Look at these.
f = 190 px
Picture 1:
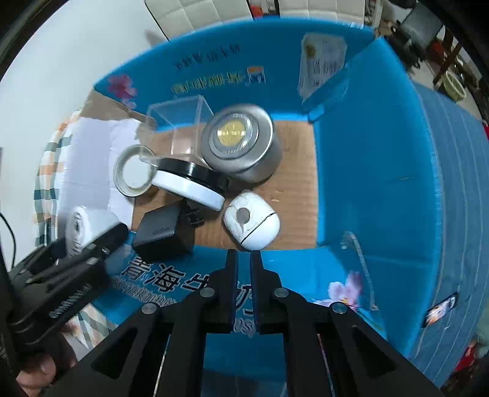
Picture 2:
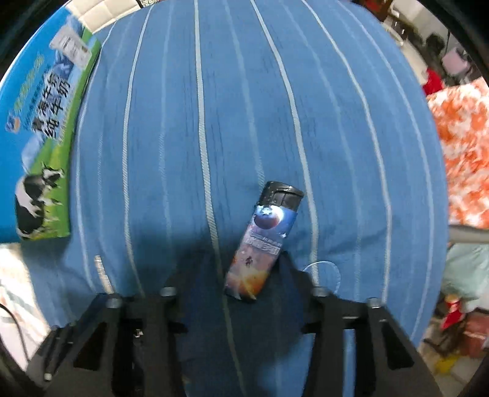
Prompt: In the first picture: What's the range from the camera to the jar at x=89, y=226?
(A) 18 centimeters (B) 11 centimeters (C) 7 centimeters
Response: (B) 11 centimeters

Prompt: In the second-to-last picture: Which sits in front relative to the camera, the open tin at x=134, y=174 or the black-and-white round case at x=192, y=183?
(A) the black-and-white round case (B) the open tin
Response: (A) the black-and-white round case

